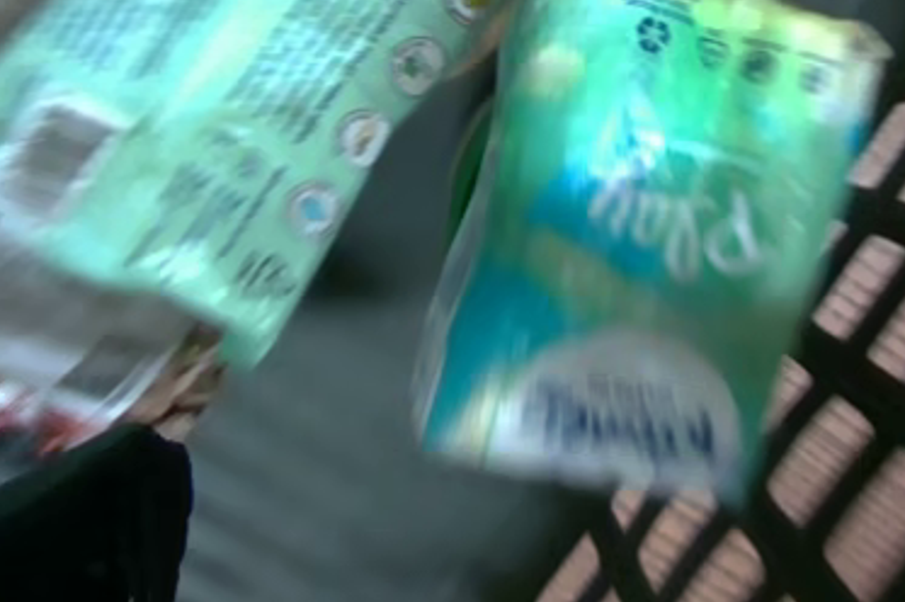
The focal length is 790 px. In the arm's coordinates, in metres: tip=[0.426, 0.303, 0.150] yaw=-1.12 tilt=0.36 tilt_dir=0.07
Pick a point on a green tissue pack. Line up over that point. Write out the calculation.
Green tissue pack: at (636, 214)
Where the gripper would land: (528, 418)
Offset right in the picture ≈ 0.014 m
Offset up in the picture ≈ 0.029 m
Picture right, in the arm's axes = (cos(yaw), sin(yaw)) = (cos(-1.12), sin(-1.12)) = (0.436, -0.900)
Picture up, in the arm's axes = (-sin(yaw), cos(yaw)) = (0.900, 0.436)
Move = offset right · picture right + offset up · picture up = 0.014 · (0.436, -0.900) + 0.029 · (0.900, 0.436) = (0.032, 0.000) m
New position = tip + move = (0.426, 0.303) + (0.032, 0.000) = (0.458, 0.303) m
Distance to move = √(0.032² + 0.000²) = 0.032 m
Lined up to begin with (within 0.02 m)? 0.032 ≥ 0.02, so no
